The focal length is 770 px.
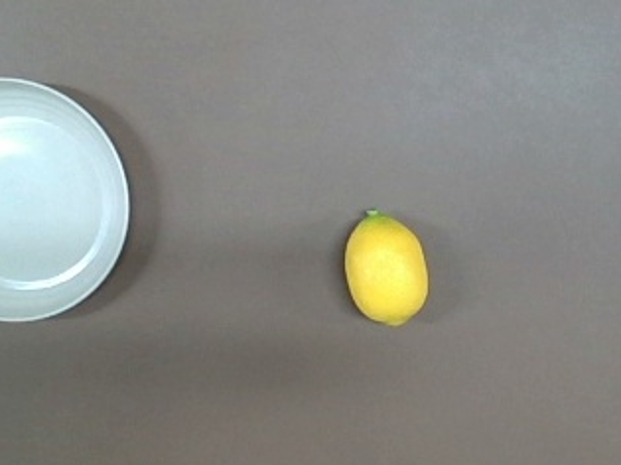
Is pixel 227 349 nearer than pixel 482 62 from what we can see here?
No

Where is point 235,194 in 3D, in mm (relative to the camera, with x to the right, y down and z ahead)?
(-61, -32, 643)

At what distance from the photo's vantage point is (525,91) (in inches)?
23.90

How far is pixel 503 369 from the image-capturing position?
635 mm

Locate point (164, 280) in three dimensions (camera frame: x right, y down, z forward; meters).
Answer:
(-0.122, 0.041, 0.658)

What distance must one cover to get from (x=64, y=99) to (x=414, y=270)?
31.3 centimetres

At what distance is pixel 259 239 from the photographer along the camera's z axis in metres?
0.645

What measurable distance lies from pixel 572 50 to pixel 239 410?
0.411m

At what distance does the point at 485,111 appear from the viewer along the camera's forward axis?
61.2 cm

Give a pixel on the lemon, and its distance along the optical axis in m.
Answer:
(387, 266), 0.576 m

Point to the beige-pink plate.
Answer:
(6, 201)

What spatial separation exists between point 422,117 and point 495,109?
0.060 m

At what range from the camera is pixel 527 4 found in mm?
599

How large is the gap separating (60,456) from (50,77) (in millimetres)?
326

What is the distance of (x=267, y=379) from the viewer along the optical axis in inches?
25.93

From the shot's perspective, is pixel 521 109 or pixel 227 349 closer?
pixel 521 109

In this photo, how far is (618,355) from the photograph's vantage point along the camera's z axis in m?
0.623

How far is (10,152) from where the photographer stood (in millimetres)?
652
